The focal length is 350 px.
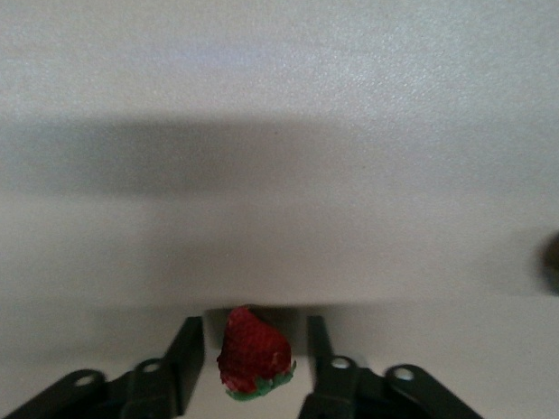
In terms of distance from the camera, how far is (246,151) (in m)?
0.14

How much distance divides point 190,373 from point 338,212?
0.09 metres

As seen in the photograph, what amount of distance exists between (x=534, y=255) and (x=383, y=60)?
0.10 meters

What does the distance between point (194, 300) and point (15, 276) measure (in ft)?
0.26

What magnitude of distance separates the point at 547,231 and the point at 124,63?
0.598 feet

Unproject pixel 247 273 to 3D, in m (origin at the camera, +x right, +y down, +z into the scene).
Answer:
(-0.014, 0.028, 0.151)

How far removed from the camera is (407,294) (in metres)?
0.15

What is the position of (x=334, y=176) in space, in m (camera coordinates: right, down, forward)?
(0.022, -0.013, 0.140)

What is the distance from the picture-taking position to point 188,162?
139 millimetres

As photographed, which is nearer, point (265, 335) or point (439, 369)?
point (265, 335)

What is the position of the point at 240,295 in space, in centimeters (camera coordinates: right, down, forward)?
(-1.7, 3.8, 15.4)

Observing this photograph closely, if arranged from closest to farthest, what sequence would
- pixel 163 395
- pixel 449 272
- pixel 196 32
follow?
pixel 163 395, pixel 196 32, pixel 449 272

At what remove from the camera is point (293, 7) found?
0.12m

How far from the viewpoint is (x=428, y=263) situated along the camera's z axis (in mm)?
149

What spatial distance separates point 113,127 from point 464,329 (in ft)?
0.57

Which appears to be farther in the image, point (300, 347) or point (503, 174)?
point (300, 347)

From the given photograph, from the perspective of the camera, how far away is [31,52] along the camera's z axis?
0.13m

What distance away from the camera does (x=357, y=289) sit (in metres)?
0.15

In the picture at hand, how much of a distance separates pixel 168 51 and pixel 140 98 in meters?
0.02

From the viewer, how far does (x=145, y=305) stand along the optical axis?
0.511ft

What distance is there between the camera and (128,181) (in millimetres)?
141

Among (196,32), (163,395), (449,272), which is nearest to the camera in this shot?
(163,395)

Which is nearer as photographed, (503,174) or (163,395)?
(163,395)
